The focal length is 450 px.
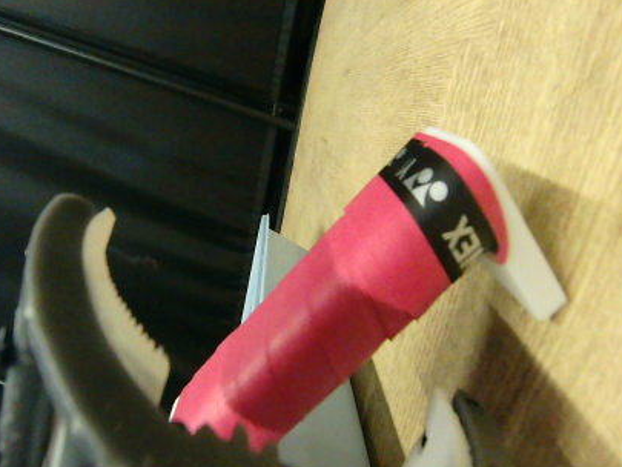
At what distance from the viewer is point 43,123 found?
765 mm

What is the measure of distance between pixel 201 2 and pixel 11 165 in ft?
1.531

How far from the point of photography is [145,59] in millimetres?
748

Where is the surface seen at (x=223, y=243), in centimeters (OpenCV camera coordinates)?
(-17.1, 2.0, 88.3)

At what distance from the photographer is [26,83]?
0.739 metres

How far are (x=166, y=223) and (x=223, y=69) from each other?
0.310 m

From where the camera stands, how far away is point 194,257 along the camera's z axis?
2.896 feet

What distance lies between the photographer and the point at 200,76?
0.769m

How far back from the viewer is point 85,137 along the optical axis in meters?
0.781

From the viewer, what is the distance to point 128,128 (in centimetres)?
78.4

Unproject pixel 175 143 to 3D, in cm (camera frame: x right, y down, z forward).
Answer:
(-24.8, -16.5, 80.5)

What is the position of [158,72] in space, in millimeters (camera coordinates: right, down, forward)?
(-267, -283, 756)

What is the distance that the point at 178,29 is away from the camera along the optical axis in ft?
2.420

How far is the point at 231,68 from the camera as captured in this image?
76.9 cm
